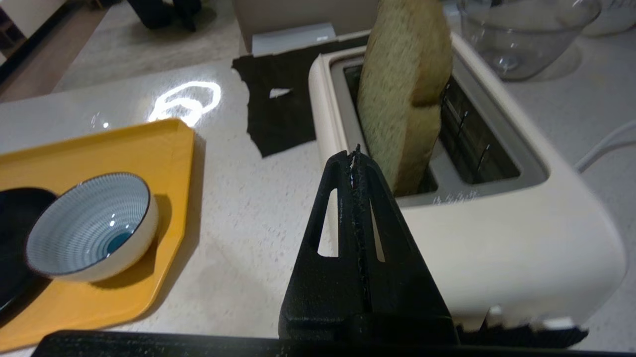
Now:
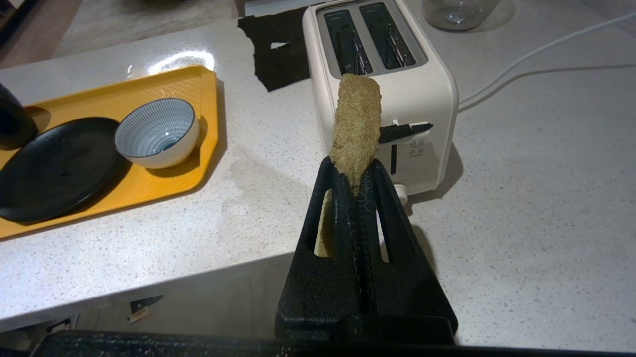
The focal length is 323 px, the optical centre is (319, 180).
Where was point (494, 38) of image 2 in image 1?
[561, 91]
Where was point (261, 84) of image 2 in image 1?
[254, 146]
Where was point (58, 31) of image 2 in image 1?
[65, 60]
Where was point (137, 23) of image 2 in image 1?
[144, 53]
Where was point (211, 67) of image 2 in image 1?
[193, 121]
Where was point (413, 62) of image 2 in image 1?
[515, 173]
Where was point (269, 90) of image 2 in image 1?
[264, 155]
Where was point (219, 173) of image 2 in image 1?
[182, 287]
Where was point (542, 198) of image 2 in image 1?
out of view
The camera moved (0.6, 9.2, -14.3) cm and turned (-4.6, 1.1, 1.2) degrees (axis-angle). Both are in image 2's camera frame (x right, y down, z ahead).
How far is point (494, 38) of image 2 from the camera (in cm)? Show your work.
In image 1: (561, 91)
Lens distortion: small
Without the rotation = (561, 91) rotated by (4.6, -1.1, -1.2) degrees = (555, 59)
Shift in x = 555 − 494 = 61 px
Pixels from centre = 555 − 319 = 236 px
Depth = (focal length × move right − pixels from centre × move ahead) / shift = (323 × 0.6 − 236 × (-14.3)) / 61 = (193.8 − (-3374.8)) / 61 = 3568.6 / 61 = 58.5 cm
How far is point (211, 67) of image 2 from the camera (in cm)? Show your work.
In image 1: (193, 121)
Lens distortion: small
Without the rotation = (193, 121) rotated by (4.6, -1.1, -1.2) degrees = (182, 96)
Shift in x = 182 − 211 = -29 px
Pixels from centre = 182 − 319 = -137 px
Depth = (focal length × move right − pixels from centre × move ahead) / shift = (323 × 0.6 − (-137) × (-14.3)) / (-29) = (193.8 − 1959.1) / (-29) = -1765.3 / (-29) = 60.9 cm
